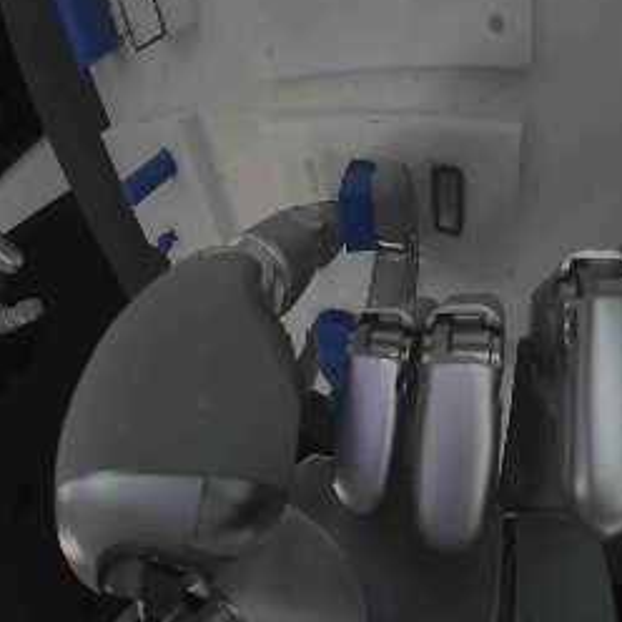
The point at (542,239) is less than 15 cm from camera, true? yes
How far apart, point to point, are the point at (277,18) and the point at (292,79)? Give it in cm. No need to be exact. 3 cm
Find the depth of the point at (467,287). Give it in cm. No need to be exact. 15 cm
